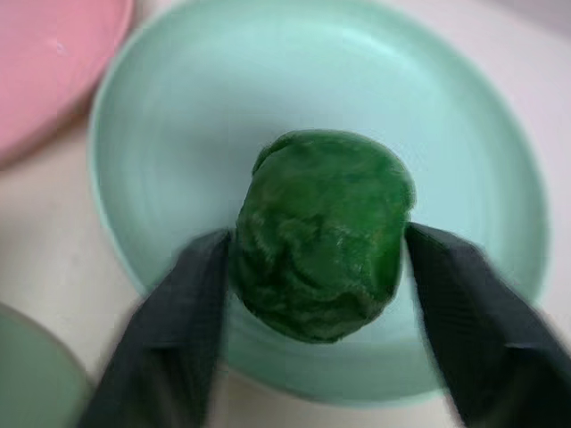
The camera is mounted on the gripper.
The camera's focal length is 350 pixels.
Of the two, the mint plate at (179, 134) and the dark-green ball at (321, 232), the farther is the mint plate.
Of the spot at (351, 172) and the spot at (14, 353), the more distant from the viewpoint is the spot at (14, 353).
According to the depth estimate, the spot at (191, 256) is 8.2 cm from the camera.
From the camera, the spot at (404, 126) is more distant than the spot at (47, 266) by 6.7 cm.
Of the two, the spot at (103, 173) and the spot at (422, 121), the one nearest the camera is the spot at (103, 173).
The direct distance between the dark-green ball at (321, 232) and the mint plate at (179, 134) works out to 9.9 cm.
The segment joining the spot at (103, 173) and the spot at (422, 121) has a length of 16.7 cm.
